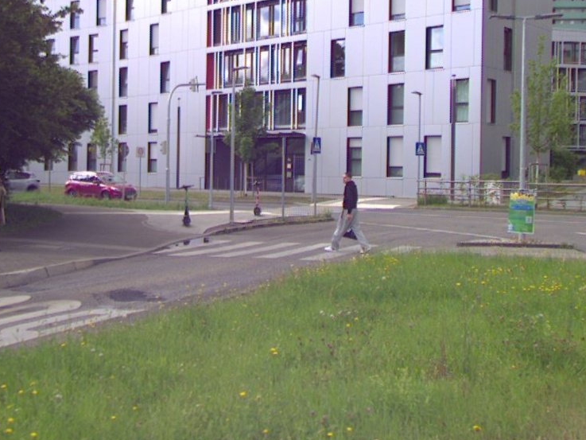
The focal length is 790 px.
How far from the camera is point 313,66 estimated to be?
47.9 metres

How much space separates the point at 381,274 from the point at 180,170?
1834 inches

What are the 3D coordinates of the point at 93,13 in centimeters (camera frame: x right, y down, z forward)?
(-1573, -1574, 6019)

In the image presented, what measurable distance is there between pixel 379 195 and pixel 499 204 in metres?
7.99

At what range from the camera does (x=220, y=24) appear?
5230 centimetres

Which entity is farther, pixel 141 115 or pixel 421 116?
pixel 141 115

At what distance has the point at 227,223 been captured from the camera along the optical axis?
25171 millimetres

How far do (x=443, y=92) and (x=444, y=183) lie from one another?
26.8 ft

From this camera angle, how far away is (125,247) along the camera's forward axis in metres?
17.4

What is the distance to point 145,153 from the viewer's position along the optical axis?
57444 millimetres

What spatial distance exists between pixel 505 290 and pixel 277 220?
18346 millimetres

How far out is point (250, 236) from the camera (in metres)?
21.5

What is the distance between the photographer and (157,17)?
184ft

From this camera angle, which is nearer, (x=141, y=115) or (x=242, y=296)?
(x=242, y=296)

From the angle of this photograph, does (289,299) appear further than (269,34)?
No

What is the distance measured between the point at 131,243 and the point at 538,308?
1226 cm

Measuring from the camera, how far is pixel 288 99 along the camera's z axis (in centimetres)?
5143

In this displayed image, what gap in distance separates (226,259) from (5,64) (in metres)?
6.86

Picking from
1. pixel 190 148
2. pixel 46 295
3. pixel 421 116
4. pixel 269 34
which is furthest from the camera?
pixel 190 148

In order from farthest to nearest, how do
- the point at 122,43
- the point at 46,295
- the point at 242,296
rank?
the point at 122,43 > the point at 46,295 > the point at 242,296

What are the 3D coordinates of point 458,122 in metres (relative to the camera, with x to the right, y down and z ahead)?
(8.47, -4.97, 42.93)

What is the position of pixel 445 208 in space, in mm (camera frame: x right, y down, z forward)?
(6105, -485, 33839)

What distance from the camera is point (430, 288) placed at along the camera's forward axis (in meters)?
8.97
